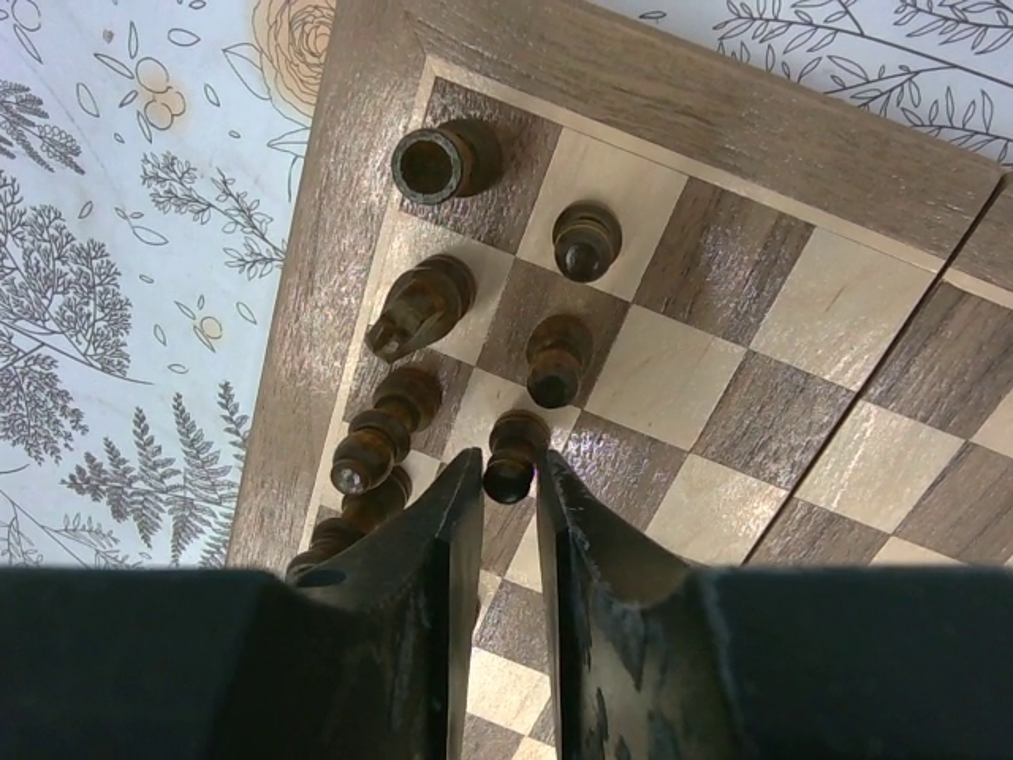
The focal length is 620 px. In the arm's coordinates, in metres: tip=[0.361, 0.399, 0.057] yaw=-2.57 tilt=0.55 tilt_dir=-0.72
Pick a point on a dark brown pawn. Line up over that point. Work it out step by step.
Dark brown pawn: pixel (561, 344)
Going straight down, the gripper lands at: (505, 467)
Error right in the picture ~ 0.012 m
Error up in the picture ~ 0.030 m
Picture right, in the arm's axes = (cos(yaw), sin(yaw)) = (cos(-2.57), sin(-2.57)) = (-0.841, -0.541)
Picture up, in the arm's axes = (-sin(yaw), cos(yaw)) = (0.541, -0.841)
Move = error right * picture right + error up * picture up = 0.012 * (-0.841, -0.541) + 0.030 * (0.541, -0.841) = (0.006, -0.032) m
Goal = tip + move = (0.361, 0.399) + (0.006, -0.032) = (0.367, 0.367) m
Length of the move = sqrt(0.006**2 + (-0.032)**2) = 0.033 m
Lined up already (within 0.02 m)? 0.033 >= 0.02, so no
